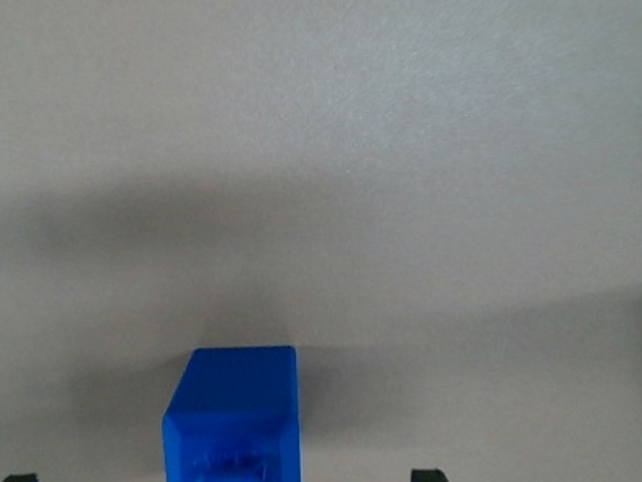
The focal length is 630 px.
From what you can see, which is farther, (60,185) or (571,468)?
(571,468)

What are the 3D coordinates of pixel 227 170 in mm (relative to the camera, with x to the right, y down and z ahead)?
(-38, -28, 251)

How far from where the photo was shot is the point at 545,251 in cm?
26.4

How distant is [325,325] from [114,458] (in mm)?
111

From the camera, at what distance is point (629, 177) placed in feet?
0.858

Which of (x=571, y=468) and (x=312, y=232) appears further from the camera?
(x=571, y=468)

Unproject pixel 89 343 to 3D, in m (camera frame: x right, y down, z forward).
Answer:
(-0.099, 0.044, 0.258)

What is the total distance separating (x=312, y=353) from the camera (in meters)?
0.265

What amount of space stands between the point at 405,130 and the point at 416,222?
0.123 feet

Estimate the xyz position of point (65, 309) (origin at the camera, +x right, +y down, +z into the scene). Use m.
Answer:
(-0.108, 0.029, 0.255)

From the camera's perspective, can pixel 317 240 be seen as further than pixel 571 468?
No

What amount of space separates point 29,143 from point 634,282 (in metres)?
0.255

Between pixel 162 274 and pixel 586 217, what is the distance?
0.576ft

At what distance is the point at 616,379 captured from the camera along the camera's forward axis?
10.80 inches

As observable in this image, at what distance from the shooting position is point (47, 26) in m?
0.238

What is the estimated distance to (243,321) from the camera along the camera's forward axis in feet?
0.855

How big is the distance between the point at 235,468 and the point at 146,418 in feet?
0.293

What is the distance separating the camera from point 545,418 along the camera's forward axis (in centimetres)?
27.5

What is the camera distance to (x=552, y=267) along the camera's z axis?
10.44 inches

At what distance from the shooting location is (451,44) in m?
0.249

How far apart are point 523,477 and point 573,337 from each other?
67 mm
